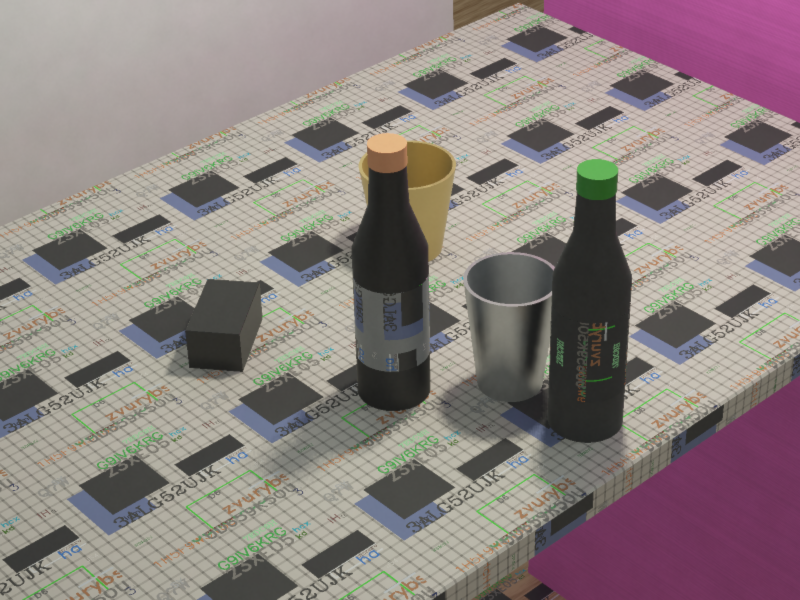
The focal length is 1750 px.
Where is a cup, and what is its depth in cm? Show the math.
Position in the image: (509, 327)
Endpoints: (500, 400), (510, 252)
Apparent size = sqrt((510 - 500)^2 + (400 - 252)^2) = 148 px
True size: about 12.0 cm
Distance from the camera = focal length * true size / apparent size = 1750 * 12.0 / 148 = 141.9 cm
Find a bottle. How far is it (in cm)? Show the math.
Position in the image: (391, 286)
Endpoints: (352, 272), (428, 271)
Apparent size = sqrt((428 - 352)^2 + (272 - 271)^2) = 76 px
True size: about 5.9 cm
Distance from the camera = focal length * true size / apparent size = 1750 * 5.9 / 76 = 135.9 cm
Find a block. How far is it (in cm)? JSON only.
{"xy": [224, 325], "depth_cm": 145.0}
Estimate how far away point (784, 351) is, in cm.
146.9
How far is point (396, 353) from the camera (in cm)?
138.1
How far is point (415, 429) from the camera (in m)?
1.394
